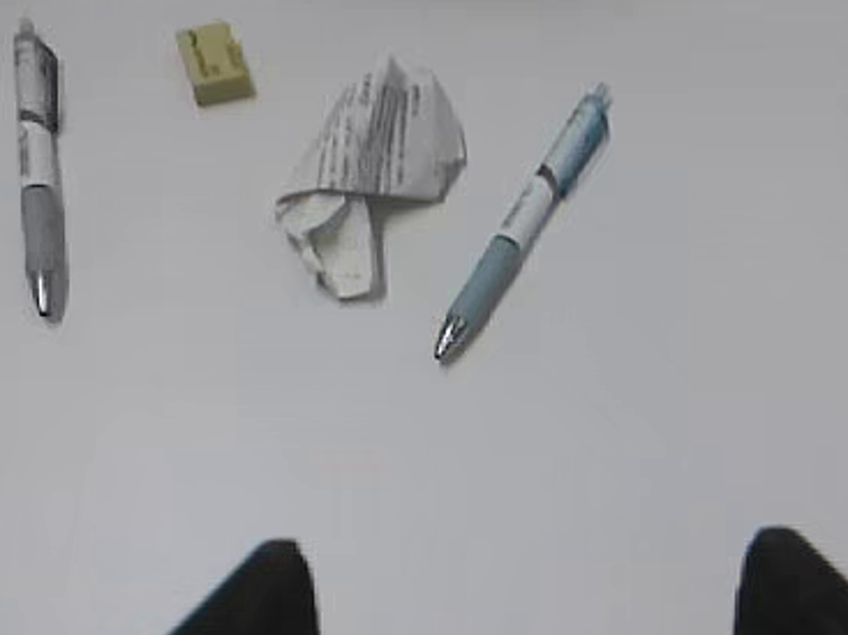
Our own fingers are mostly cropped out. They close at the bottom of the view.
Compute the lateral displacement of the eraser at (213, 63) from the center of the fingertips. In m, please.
Close to 0.118 m left.
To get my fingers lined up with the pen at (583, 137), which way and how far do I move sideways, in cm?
2.6 cm right, approximately.
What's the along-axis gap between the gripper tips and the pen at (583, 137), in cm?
It's 33.8 cm.
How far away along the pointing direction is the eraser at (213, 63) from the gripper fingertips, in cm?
Roughly 35.9 cm ahead of the tips.
